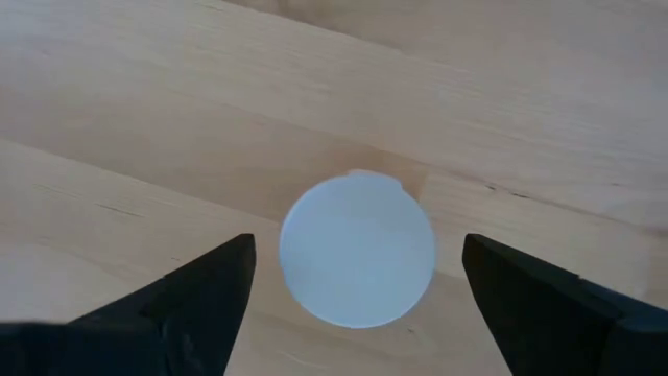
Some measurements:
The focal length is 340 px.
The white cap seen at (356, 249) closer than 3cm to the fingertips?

yes

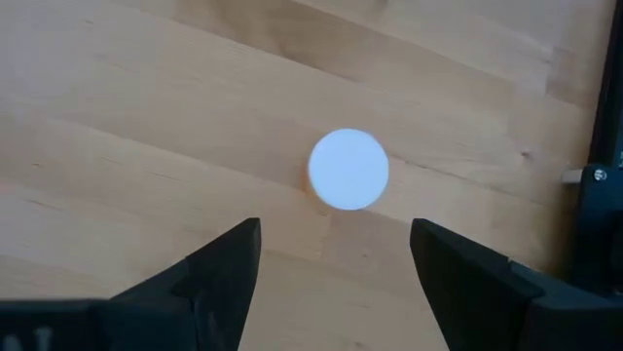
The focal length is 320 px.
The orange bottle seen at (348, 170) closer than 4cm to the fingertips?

no

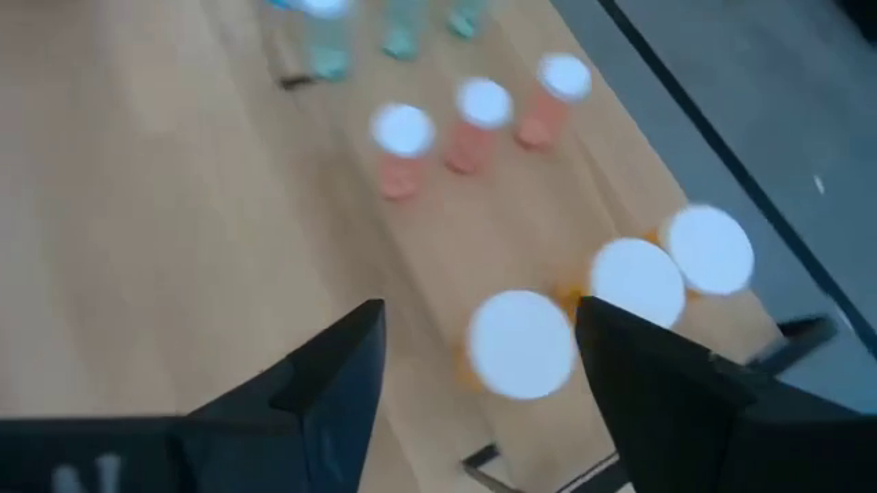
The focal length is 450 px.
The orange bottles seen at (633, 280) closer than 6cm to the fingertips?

no

